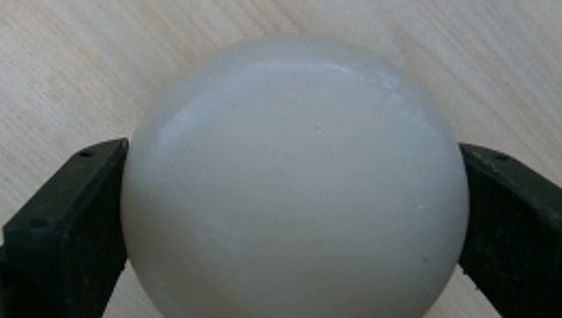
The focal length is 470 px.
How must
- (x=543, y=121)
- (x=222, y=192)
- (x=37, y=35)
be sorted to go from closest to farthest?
(x=222, y=192) < (x=37, y=35) < (x=543, y=121)

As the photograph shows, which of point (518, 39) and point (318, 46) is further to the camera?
point (518, 39)

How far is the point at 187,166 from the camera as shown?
7.8cm

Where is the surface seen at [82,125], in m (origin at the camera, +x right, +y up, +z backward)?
(-0.061, 0.010, -0.138)

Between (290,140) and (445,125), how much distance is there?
0.030 m

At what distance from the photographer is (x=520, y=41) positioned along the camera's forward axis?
14.6 cm

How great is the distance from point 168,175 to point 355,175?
32mm

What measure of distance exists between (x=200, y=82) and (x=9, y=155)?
0.301 ft

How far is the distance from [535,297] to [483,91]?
0.086 m

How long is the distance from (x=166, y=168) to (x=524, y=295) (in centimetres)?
6.3

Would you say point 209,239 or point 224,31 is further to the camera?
point 224,31

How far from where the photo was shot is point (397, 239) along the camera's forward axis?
83 millimetres

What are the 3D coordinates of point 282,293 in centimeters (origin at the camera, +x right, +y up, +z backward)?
(0.0, -2.4, -8.3)

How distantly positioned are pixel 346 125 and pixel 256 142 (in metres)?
0.015

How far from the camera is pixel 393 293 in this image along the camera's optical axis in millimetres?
85

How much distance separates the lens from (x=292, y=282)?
8.2 centimetres

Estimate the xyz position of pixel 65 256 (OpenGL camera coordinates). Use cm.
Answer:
(-3.1, -1.4, -6.4)

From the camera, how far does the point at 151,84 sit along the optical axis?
13.7 centimetres

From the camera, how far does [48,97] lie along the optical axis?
0.442 ft

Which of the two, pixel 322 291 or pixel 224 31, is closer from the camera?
pixel 322 291

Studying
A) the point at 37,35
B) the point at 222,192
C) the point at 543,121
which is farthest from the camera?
the point at 543,121

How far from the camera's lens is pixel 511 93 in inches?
5.89

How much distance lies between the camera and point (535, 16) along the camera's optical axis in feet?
0.477
